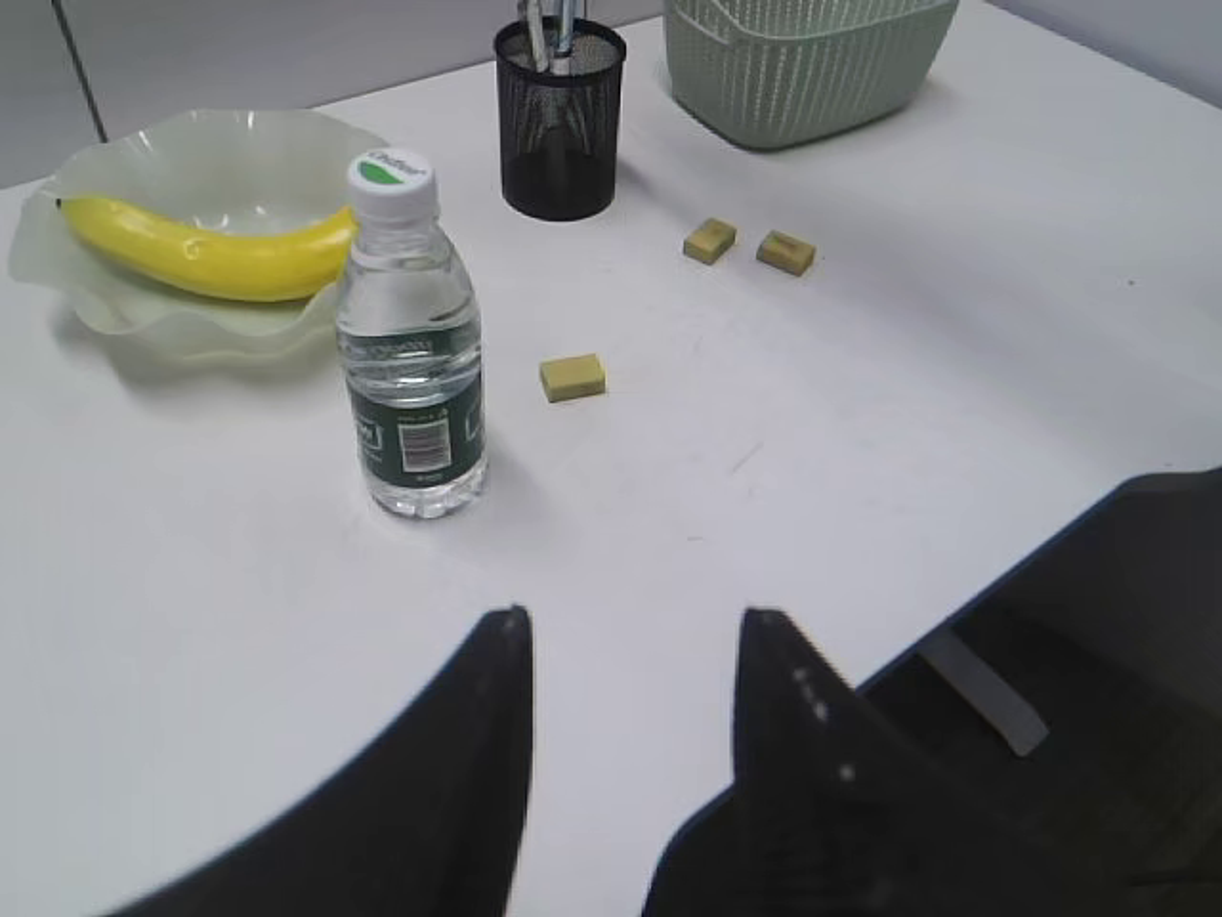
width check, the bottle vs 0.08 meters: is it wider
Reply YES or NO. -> NO
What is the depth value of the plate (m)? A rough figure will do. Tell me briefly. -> About 0.46 meters.
